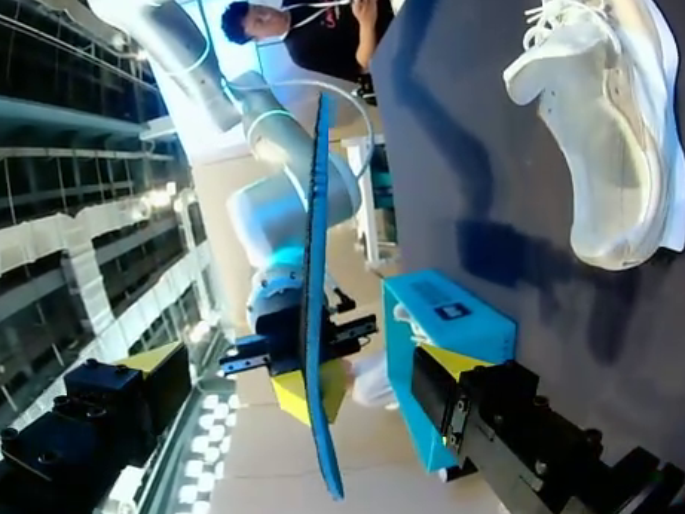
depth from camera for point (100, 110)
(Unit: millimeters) 3990 mm
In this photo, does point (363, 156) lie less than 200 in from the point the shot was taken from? yes
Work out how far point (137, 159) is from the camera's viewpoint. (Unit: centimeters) 537.9 cm
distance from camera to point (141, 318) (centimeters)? 487.7 cm
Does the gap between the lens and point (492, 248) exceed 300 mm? yes
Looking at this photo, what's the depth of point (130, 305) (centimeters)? 467.9 cm
